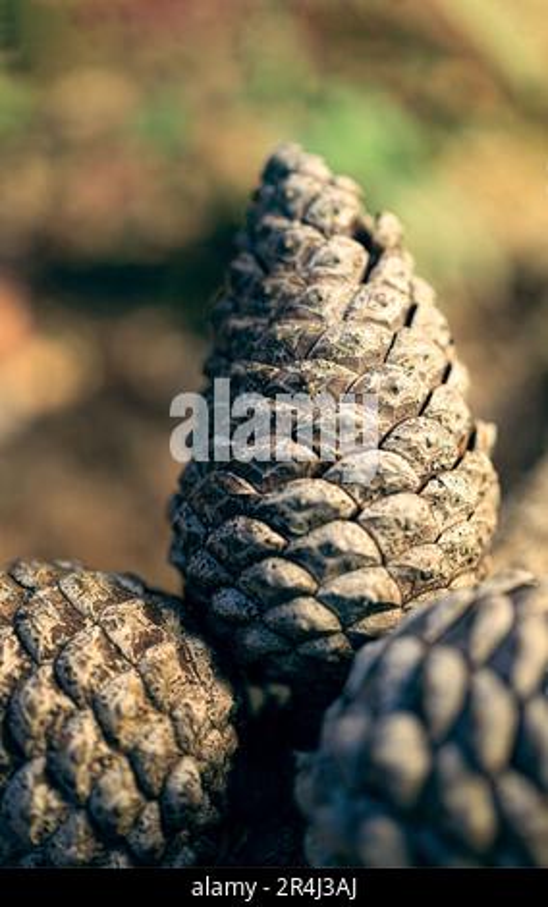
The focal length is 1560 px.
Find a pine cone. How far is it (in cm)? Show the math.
Location: (303, 506)
Edge pixels: (327, 691), (338, 178)
Span in the image = √((338 − 327)² + (691 − 178)²) = 513 px
Actual span ≈ 8.2 cm
Distance = focal length × actual span ÷ span in the image = 1560 × 8.2 ÷ 513 = 24.9 cm
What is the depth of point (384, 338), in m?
0.253
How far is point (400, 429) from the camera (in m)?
0.247
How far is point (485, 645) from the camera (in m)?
0.218
